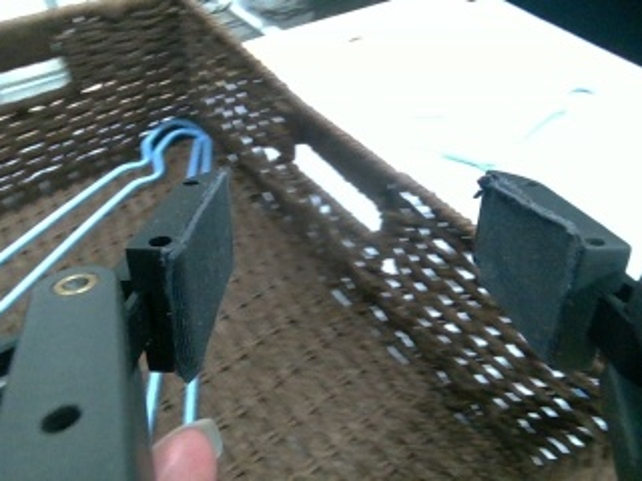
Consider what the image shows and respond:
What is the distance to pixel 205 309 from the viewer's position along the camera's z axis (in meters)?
0.094

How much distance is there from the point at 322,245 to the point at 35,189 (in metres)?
0.225

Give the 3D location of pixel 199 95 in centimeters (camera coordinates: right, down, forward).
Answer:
(-9.8, -11.7, 35.1)

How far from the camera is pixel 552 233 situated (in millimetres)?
86

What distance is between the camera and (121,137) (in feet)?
1.180

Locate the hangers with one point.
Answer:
[157, 159]

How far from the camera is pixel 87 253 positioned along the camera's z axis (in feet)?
0.982

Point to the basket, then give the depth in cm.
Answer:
[354, 189], 24.2 cm

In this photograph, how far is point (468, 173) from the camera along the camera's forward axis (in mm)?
393

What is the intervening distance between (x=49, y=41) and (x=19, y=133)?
2.72 inches

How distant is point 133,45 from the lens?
0.317 metres

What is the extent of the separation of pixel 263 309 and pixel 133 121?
0.200 m

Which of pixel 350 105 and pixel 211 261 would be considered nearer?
pixel 211 261

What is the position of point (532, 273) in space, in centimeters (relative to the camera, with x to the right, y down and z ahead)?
(4.5, 0.7, 9.2)

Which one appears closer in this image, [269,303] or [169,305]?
[169,305]

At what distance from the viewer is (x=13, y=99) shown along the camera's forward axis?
29.3 centimetres

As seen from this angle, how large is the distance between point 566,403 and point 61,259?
0.307 m

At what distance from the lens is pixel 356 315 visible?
11.22 inches

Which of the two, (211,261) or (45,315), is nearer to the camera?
(45,315)
